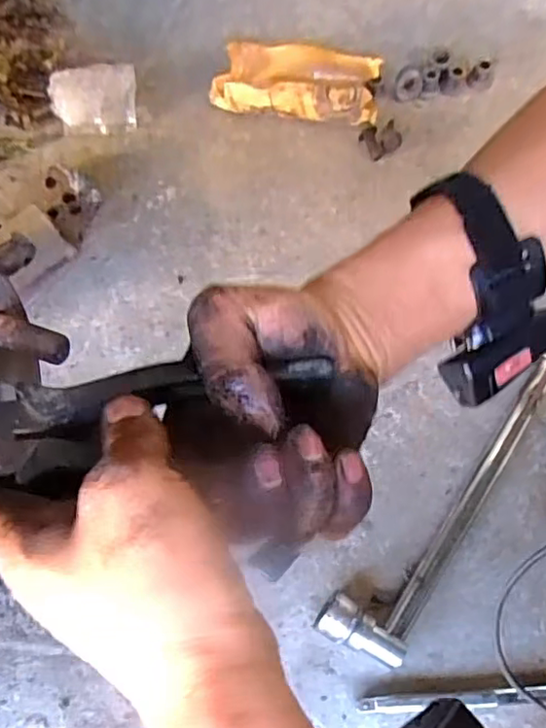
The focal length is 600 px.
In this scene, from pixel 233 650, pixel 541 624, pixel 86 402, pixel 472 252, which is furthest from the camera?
pixel 541 624

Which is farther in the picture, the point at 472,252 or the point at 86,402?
the point at 472,252

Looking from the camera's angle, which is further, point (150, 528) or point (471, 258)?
point (471, 258)

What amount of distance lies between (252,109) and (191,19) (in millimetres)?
179

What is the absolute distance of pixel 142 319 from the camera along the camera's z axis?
2.214ft

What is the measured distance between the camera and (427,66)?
0.797 metres

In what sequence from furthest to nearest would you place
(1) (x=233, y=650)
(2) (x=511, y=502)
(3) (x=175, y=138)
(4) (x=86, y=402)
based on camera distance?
1. (3) (x=175, y=138)
2. (2) (x=511, y=502)
3. (4) (x=86, y=402)
4. (1) (x=233, y=650)

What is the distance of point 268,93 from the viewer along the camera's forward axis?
75.0 centimetres

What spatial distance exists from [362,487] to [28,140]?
2.275 ft

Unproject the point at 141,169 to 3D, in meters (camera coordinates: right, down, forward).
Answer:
(-0.144, -0.195, 0.762)

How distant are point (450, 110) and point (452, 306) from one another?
56.1 centimetres

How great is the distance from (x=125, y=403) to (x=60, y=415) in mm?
29

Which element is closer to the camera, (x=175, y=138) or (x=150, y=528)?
(x=150, y=528)

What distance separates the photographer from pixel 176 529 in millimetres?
167

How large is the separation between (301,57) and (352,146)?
4.51 inches

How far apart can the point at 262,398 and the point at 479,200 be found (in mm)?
149

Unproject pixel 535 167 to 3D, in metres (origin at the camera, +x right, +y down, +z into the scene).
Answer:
(0.122, -0.082, 0.311)

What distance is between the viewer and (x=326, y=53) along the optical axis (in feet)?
2.580

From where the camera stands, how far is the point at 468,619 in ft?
1.659

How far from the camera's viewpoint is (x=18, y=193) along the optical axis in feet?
2.388

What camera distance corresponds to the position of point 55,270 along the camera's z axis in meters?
0.685

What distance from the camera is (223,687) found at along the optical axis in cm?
14.9

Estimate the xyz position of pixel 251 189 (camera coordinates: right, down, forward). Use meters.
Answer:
(-0.021, -0.172, 0.745)
